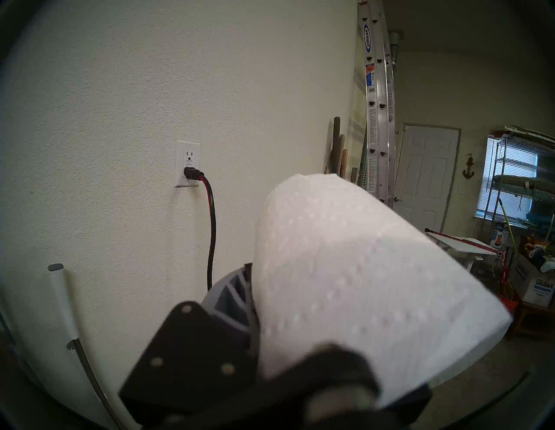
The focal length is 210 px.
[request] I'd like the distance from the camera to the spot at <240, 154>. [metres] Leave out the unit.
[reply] 0.658
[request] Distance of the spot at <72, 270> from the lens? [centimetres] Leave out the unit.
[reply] 34.6
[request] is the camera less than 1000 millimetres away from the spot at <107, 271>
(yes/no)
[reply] Yes
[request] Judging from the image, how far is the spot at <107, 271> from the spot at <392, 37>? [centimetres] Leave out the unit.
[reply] 381.9
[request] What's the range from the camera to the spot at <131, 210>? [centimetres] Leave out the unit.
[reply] 43.2
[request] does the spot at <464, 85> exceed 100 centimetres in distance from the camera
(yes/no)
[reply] Yes
